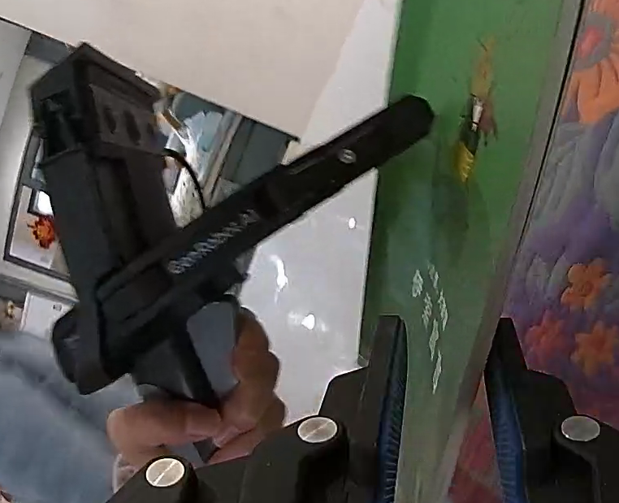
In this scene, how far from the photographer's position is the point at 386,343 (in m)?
0.109

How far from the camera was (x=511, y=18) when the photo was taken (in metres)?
0.110

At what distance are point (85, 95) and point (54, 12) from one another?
4.425 ft

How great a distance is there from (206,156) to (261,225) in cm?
156.7

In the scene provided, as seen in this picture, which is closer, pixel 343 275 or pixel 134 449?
pixel 134 449

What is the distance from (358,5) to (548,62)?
1.474 metres

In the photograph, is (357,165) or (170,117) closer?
(357,165)

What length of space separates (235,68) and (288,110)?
0.212 meters

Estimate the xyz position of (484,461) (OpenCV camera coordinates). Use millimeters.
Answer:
(80, 105, 221)

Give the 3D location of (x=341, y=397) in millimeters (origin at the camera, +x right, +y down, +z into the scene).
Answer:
(5, 29, 98)

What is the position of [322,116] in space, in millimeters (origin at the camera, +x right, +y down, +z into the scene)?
(13, -160, 584)

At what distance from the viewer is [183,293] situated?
16.7 centimetres

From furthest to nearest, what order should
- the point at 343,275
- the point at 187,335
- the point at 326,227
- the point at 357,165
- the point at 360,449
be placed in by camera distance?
the point at 326,227, the point at 343,275, the point at 187,335, the point at 357,165, the point at 360,449

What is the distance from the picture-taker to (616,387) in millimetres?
167

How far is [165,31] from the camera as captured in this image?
1.306 metres

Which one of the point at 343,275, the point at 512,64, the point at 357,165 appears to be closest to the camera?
the point at 512,64

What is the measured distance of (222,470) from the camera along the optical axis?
8.3 centimetres

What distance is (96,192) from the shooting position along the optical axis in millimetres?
171

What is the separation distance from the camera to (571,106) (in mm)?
224

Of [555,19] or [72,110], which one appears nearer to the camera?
[555,19]

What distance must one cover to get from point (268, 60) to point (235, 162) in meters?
0.367

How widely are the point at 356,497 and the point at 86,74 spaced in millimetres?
178

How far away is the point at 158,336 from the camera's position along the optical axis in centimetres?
17.8
